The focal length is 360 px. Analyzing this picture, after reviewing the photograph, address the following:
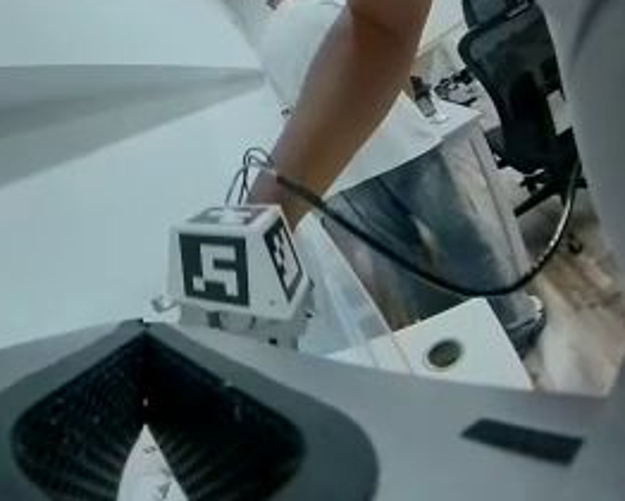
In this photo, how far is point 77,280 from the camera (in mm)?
608

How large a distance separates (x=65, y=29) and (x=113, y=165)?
0.396 m

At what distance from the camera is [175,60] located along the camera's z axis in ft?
3.806

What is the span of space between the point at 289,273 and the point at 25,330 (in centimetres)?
47.7

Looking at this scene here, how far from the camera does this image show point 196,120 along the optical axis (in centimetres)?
159.8

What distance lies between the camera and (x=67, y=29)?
22.26 inches

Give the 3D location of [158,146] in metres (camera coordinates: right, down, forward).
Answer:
(-0.515, -0.349, 1.139)

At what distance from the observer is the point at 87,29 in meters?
0.646

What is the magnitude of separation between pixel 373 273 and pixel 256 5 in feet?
12.246

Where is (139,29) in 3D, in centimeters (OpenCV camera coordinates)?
(-54.1, -74.7, 97.1)

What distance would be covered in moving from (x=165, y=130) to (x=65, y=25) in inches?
27.11

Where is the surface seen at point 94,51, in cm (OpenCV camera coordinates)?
(-48.3, -46.0, 64.3)

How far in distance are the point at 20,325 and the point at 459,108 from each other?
152.0cm

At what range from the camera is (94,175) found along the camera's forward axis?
0.763m

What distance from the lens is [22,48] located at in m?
0.410

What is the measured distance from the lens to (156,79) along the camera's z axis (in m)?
1.209

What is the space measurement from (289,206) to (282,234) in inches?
4.60

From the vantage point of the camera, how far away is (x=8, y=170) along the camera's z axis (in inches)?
20.02
